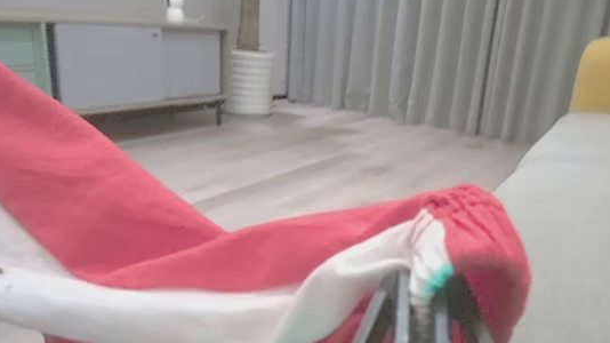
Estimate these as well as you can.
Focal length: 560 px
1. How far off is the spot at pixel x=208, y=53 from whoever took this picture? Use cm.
~298.0 centimetres
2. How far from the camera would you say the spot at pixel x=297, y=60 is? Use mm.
~4142 millimetres
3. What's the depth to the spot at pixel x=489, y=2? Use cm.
~335.3 centimetres
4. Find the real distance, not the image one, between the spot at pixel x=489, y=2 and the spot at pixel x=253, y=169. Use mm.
~1920 millimetres
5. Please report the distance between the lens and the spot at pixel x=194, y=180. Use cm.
~217.9 centimetres
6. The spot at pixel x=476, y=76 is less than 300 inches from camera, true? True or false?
true
